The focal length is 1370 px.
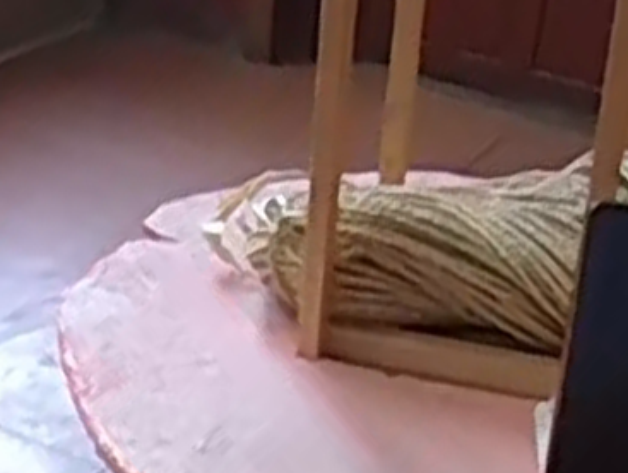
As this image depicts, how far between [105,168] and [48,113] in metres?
0.226

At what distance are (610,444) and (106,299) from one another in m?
0.367

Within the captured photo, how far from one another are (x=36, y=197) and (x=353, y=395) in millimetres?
1153

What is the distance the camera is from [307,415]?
809 millimetres

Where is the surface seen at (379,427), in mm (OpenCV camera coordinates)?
(39, 115, 823)

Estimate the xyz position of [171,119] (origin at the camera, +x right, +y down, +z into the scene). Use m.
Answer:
(-0.216, -0.178, 2.105)

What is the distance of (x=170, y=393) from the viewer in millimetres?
836

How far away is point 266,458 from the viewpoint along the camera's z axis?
2.529 feet

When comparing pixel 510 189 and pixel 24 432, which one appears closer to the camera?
pixel 510 189

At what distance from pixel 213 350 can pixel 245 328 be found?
3.3 centimetres

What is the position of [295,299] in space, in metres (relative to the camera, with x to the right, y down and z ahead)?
(-0.012, 0.040, 0.885)

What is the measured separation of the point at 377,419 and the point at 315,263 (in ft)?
0.340

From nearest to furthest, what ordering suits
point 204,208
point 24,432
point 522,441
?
1. point 522,441
2. point 204,208
3. point 24,432

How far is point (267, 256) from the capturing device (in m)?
0.894

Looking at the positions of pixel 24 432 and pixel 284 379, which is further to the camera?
pixel 24 432

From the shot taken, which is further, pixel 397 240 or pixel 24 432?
pixel 24 432

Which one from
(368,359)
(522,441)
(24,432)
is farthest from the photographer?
(24,432)

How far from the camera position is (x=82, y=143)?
205.8 centimetres

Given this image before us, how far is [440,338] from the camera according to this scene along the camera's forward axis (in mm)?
881

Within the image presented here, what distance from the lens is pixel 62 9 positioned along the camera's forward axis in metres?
2.286

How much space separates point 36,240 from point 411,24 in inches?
38.59

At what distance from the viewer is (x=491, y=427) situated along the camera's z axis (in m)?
0.820

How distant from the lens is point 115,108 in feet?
7.031
